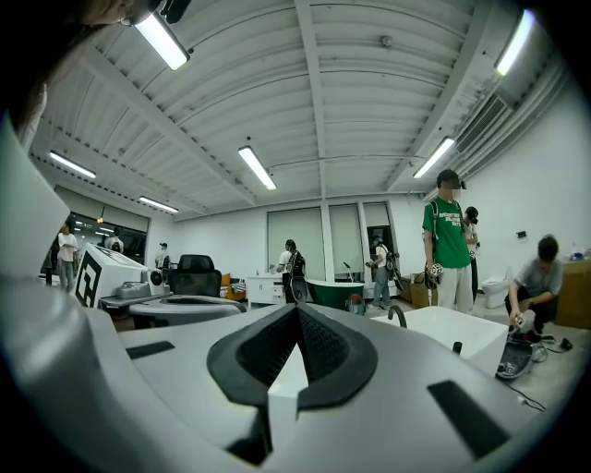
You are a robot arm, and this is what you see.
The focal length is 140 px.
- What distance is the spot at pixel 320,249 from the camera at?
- The spot at pixel 320,249 is at a depth of 359.9 centimetres.
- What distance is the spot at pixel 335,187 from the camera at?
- The spot at pixel 335,187 is at a depth of 348.0 centimetres.
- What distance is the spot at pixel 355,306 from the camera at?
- The spot at pixel 355,306 is at a depth of 207.5 centimetres.
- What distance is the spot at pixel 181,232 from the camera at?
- The spot at pixel 181,232 is at a depth of 447.7 centimetres.
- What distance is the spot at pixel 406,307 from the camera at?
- The spot at pixel 406,307 is at a depth of 223.0 centimetres.
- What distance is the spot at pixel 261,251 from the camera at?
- The spot at pixel 261,251 is at a depth of 377.6 centimetres.
